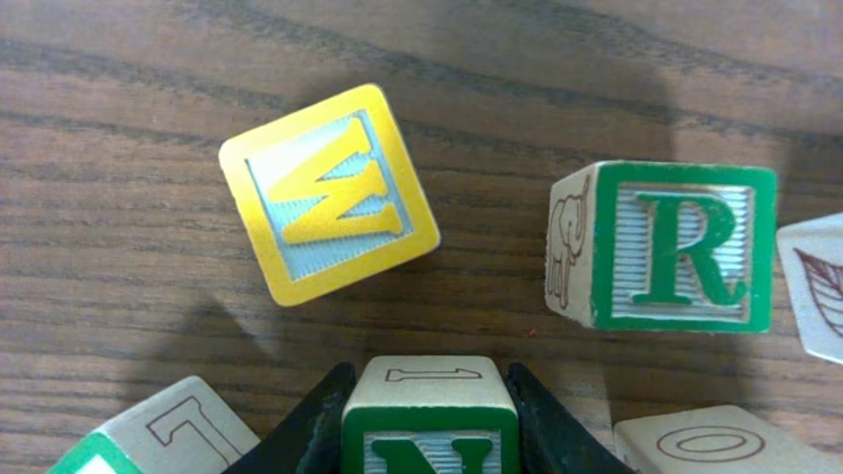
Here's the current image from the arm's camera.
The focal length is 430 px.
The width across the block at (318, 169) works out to 3.0 centimetres.
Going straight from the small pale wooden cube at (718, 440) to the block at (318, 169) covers 9.3 centimetres.
